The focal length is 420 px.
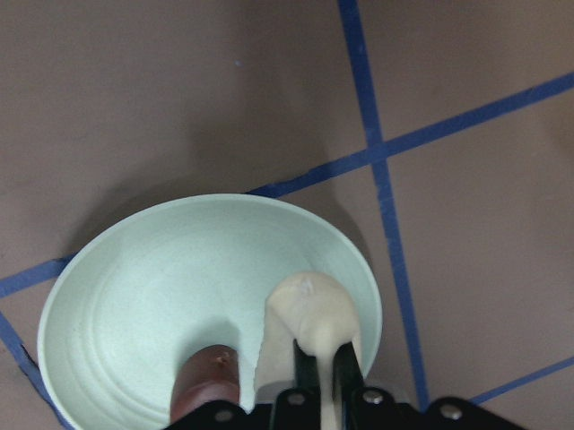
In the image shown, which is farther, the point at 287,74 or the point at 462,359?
the point at 462,359

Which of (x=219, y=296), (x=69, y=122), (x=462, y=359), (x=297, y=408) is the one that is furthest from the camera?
(x=462, y=359)

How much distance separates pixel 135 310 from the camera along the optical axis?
0.851 feet

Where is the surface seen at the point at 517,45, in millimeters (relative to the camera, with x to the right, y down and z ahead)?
(131, -99, 245)

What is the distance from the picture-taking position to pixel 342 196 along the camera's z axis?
0.871ft

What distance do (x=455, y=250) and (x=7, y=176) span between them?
28.3 cm

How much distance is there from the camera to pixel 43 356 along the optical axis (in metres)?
0.228

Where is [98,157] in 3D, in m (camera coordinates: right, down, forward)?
(-0.106, -0.031, 0.228)

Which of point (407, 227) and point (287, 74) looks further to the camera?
point (407, 227)

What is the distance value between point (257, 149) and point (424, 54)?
0.357 ft

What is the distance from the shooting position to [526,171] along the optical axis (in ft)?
0.932

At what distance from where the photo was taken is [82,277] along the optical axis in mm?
229

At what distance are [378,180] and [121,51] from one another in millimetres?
162

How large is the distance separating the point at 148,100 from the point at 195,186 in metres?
0.054

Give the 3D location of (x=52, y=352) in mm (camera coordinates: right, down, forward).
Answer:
(-135, 77, 233)

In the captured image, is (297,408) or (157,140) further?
(157,140)

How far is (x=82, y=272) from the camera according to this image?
228mm

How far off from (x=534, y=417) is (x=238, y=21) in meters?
0.441

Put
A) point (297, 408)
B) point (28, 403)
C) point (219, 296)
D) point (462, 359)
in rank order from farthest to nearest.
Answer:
point (462, 359) > point (28, 403) > point (219, 296) > point (297, 408)

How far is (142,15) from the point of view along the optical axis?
0.204 meters

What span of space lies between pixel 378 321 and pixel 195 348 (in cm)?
12.3

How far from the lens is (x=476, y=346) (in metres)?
0.346

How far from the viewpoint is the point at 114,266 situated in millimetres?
240
